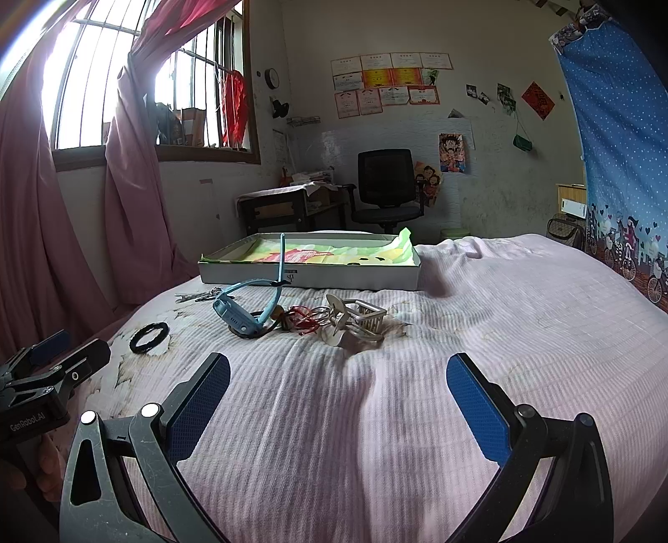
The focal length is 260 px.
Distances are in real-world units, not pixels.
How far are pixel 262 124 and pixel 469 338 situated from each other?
186.4 centimetres

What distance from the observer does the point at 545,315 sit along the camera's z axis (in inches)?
8.82

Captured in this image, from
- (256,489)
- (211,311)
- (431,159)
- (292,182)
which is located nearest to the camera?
(256,489)

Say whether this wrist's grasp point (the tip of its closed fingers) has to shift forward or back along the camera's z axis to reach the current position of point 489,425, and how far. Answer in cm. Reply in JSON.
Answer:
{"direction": "back", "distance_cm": 6.6}

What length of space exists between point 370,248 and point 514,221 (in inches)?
86.58

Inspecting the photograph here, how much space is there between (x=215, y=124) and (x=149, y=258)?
104.0 centimetres

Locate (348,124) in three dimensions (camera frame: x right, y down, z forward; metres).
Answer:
(0.116, -1.424, 2.005)

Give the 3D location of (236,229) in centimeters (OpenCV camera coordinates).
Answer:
(-52.8, -27.6, 127.2)

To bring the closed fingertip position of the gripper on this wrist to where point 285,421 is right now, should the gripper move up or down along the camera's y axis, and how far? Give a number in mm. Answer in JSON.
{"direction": "down", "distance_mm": 45}

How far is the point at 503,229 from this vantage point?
6.612 ft

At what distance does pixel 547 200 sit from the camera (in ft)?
5.807

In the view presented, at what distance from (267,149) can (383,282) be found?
1.677 metres

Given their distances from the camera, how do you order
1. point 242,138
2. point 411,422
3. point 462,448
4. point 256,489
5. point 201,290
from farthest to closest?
point 242,138, point 201,290, point 411,422, point 462,448, point 256,489

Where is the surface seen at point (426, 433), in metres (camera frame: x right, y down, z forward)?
(0.057, 0.095, 0.134)

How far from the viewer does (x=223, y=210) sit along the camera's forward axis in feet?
3.811

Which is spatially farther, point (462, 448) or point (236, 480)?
point (462, 448)

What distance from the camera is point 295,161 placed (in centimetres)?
208.1

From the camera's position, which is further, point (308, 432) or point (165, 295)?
point (165, 295)

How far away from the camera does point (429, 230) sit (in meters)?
2.196

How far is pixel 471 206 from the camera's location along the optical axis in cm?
202.7

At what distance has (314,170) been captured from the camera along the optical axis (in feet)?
7.203

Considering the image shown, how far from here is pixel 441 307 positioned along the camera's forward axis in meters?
0.287

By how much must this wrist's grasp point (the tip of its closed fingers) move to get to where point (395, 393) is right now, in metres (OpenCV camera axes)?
(0.041, 0.042, 0.036)

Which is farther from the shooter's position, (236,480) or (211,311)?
(211,311)

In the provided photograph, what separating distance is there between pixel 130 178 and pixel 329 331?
2.554 ft

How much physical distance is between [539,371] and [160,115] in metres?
1.338

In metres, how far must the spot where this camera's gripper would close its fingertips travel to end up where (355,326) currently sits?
0.115
